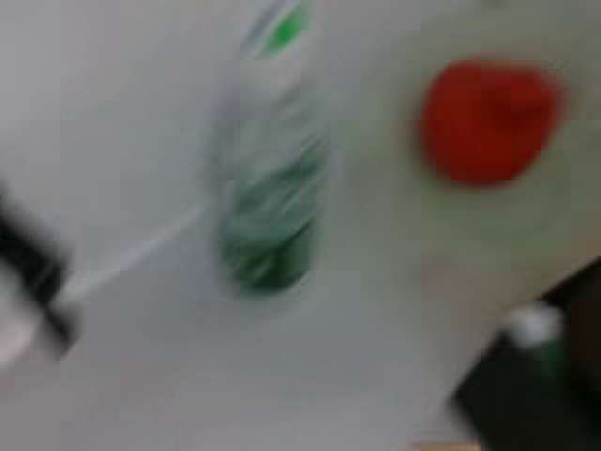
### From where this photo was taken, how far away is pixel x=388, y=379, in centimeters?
31.8 cm

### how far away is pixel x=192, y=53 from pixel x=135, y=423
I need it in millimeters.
261 mm

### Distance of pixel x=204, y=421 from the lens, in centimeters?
30.7 cm

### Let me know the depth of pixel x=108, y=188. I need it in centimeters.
37.1 cm

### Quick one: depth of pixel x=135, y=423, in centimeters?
30.6 cm

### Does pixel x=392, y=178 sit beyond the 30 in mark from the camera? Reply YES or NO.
NO

